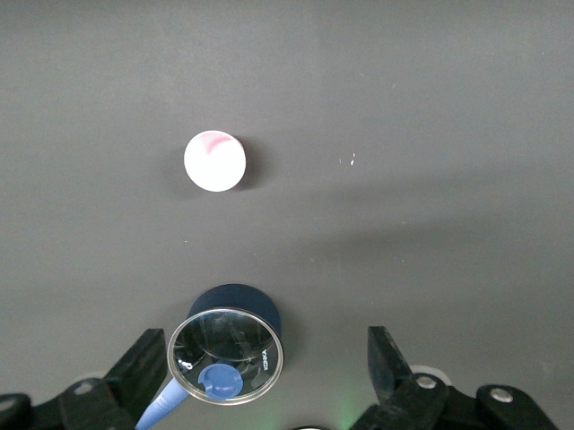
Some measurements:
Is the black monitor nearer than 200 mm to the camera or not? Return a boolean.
no black monitor in view
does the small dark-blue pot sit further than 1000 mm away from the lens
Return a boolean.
false
